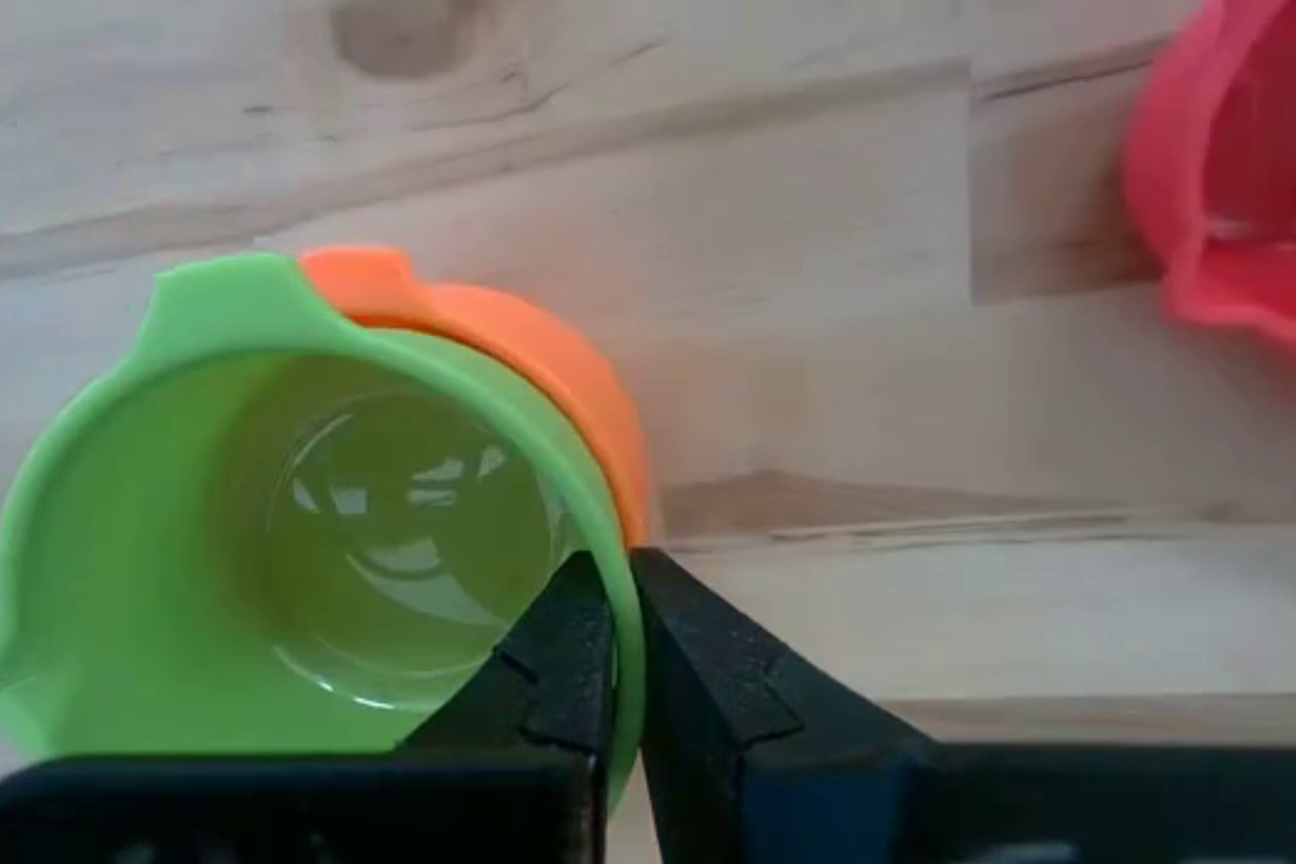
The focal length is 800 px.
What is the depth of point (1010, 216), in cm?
14.5
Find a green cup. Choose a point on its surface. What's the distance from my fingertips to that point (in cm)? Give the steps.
Where the fingertips would meet: pixel (623, 583), depth: about 10.9 cm
Green cup: pixel (309, 497), depth: about 14.4 cm
Forward = object depth - fingertip depth = 14.4 - 10.9 = 3.5 cm
Right of the fingertips: about -5.3 cm
Down from the fingertips: about -0.9 cm
Distance = sqrt(forward^2 + right^2 + down^2) = sqrt(3.5^2 + (-5.3)^2 + (-0.9)^2) = 6.4 cm
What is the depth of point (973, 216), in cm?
14.6
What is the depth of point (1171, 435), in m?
0.152
